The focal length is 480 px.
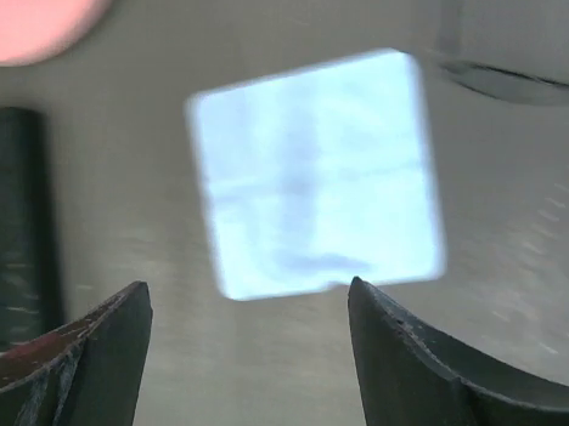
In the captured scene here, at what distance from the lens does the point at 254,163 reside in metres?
0.303

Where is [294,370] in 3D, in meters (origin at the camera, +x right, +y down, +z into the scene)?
(0.006, 0.102, 0.305)

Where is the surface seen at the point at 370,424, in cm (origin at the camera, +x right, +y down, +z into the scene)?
(2.2, 5.5, 12.3)

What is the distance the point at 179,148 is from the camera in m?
0.311

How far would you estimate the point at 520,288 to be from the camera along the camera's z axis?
27.9 cm

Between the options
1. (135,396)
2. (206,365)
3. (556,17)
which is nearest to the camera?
(135,396)

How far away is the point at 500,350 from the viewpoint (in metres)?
0.282

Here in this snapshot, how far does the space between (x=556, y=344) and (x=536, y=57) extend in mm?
163

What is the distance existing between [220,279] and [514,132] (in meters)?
0.197

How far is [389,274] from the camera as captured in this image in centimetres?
29.1

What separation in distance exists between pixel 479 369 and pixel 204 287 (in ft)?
0.804

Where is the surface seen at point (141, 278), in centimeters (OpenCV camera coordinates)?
(-9.8, 4.5, 32.1)

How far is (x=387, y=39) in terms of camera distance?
11.22 inches

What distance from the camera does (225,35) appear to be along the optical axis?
0.302 meters

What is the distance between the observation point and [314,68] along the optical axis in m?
0.293

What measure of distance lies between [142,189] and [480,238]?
0.704 ft

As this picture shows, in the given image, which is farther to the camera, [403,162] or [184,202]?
[184,202]

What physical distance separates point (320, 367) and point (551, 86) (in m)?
0.212

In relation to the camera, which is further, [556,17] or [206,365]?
[206,365]

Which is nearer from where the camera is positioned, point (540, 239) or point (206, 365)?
point (540, 239)

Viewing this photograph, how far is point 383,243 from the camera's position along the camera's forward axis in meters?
0.291

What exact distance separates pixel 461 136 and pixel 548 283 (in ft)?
0.320

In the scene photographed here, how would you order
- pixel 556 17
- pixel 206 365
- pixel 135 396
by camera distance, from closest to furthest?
pixel 135 396 < pixel 556 17 < pixel 206 365
